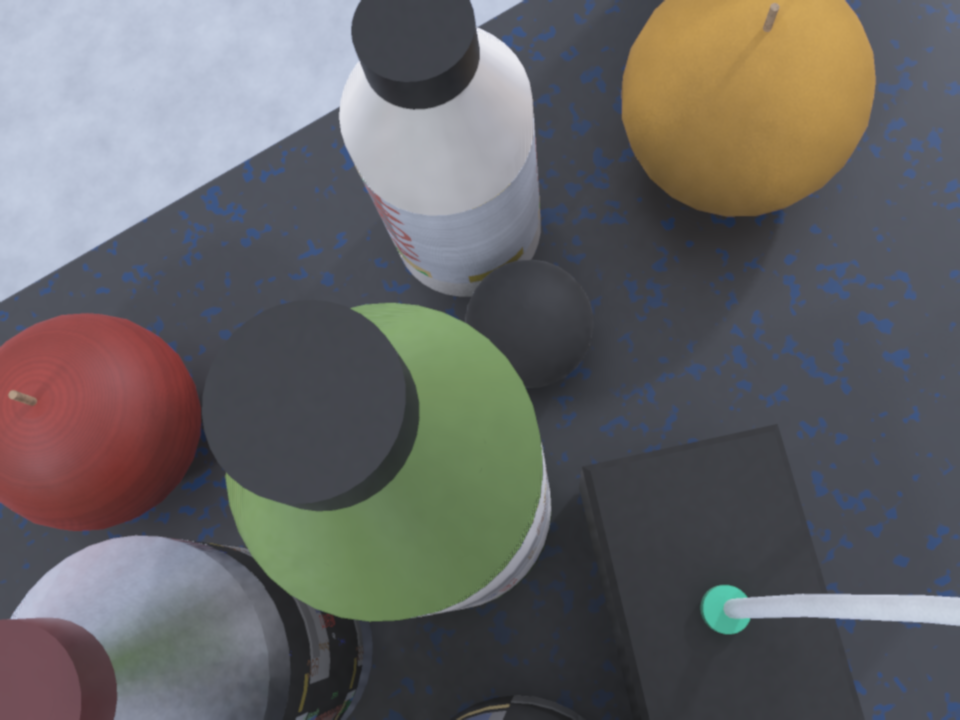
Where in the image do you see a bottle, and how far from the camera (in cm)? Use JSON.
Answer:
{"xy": [443, 139], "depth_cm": 23.7}

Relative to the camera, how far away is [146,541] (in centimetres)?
20.8

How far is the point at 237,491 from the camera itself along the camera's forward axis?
0.586ft

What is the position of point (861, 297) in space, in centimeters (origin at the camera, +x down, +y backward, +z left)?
(-2.2, -32.1, -13.3)

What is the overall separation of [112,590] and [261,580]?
0.137 feet

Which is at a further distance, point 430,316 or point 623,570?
point 623,570

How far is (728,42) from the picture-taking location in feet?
0.886

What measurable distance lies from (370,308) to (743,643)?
0.135m

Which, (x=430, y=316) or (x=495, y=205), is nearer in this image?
(x=430, y=316)

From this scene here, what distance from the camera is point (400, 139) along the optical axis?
0.783ft

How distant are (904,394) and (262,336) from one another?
0.819 feet

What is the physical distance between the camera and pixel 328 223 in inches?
13.65

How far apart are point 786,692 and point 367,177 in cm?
17.7

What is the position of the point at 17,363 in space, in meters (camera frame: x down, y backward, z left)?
(0.001, -0.276, 0.139)

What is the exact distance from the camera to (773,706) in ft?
0.778

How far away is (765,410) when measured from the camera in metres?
0.315

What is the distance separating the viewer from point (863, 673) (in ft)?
0.959

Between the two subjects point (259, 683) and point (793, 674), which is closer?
point (259, 683)
